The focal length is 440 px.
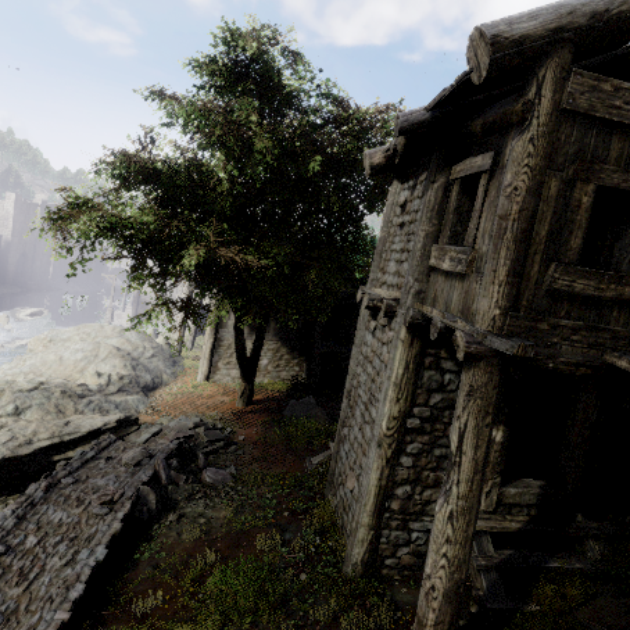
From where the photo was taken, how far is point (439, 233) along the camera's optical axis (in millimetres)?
6661

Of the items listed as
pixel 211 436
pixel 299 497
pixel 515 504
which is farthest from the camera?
pixel 211 436

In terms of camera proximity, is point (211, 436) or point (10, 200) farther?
point (10, 200)

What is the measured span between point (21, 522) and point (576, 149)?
1037 centimetres

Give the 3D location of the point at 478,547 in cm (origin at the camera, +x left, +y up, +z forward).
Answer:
(-255, -358, 698)

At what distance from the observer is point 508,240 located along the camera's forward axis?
15.2 ft

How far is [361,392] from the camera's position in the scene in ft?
29.4

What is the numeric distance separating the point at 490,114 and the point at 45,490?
1030 cm

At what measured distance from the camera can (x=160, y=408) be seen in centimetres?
1789

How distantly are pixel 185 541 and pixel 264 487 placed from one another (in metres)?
2.49

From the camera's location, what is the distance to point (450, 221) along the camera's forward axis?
6.27 meters

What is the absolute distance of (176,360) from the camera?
87.3ft

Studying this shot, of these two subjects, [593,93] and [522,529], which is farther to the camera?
[522,529]

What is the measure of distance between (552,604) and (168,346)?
27.2 meters

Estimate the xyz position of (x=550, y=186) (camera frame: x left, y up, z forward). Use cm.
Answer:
(-258, 141, 459)

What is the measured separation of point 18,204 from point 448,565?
247ft

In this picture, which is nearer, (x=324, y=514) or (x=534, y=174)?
(x=534, y=174)

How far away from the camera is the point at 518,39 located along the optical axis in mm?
4193

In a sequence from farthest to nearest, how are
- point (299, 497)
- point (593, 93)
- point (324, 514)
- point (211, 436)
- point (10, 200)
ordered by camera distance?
point (10, 200) → point (211, 436) → point (299, 497) → point (324, 514) → point (593, 93)

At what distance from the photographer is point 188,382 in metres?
23.0

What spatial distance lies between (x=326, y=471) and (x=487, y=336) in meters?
8.16

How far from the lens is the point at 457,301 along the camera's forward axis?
566 cm

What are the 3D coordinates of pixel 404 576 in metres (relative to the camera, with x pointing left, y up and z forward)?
(-1.47, -4.18, 7.36)
